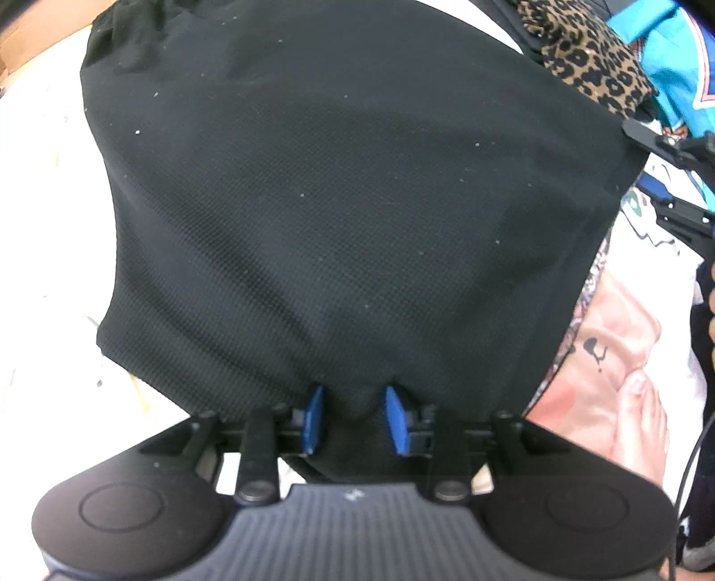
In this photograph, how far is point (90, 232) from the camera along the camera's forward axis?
0.137m

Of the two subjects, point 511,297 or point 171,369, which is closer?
point 171,369

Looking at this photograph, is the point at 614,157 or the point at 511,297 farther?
the point at 614,157

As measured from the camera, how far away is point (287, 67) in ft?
0.525

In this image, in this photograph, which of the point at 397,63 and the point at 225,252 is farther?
the point at 397,63

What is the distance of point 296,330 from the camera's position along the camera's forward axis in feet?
0.428

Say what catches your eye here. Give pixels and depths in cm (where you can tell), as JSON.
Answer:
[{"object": "black garment", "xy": [349, 215], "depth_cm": 14.0}, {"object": "pale bedding", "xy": [40, 250]}]

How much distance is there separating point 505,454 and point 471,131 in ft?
0.543

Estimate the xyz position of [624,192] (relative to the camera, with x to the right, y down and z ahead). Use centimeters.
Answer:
(19.9, -8.5, 17.1)

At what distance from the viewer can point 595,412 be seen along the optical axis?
5.60 inches

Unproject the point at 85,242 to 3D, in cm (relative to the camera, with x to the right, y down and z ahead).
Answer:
(-15.6, -3.7, 13.6)

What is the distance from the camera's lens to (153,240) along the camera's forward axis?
131mm

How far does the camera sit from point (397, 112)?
155 millimetres

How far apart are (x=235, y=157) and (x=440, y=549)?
0.169 meters

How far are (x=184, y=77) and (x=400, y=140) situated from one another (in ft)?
0.496

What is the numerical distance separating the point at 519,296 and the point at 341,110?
133 millimetres

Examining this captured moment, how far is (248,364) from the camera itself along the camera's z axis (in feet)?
0.410

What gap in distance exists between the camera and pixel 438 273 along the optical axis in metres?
0.138
